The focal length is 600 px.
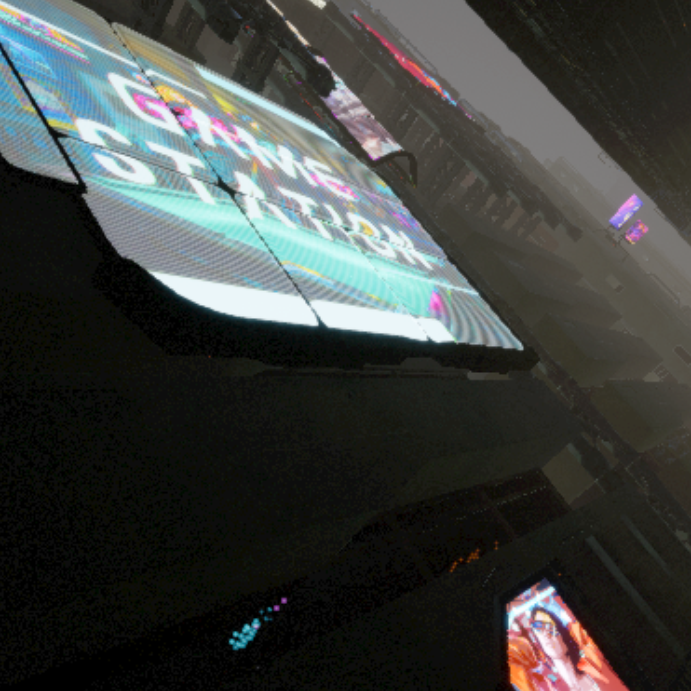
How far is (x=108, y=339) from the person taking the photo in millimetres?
7079

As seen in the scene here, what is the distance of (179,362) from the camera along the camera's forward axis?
795cm

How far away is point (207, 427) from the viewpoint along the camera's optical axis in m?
6.06

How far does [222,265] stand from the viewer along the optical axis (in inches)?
317

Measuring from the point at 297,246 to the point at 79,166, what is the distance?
310 centimetres

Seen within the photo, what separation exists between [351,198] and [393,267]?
2.41 m

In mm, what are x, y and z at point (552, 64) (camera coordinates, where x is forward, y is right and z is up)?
(13949, 4815, 6367)

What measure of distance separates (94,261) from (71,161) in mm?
1495

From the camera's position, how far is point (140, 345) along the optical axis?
291 inches

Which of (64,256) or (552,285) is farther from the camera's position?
(552,285)

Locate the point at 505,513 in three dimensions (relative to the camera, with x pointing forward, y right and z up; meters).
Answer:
(10.68, 3.04, -3.19)

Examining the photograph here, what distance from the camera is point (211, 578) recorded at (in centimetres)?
538

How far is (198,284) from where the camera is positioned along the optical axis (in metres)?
7.39

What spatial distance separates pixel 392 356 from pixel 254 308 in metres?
2.41

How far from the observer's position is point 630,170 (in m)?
19.4

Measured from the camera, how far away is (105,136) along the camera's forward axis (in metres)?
8.82

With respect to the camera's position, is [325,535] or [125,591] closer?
[125,591]

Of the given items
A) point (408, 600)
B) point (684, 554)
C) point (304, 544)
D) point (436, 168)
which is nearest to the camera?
point (408, 600)

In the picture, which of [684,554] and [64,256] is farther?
[684,554]

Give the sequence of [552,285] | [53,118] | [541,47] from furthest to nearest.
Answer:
[552,285] → [541,47] → [53,118]

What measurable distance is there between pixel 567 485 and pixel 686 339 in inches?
758

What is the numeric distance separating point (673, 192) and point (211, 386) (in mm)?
21143

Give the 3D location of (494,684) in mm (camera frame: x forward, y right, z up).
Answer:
(5405, 1466, -3377)
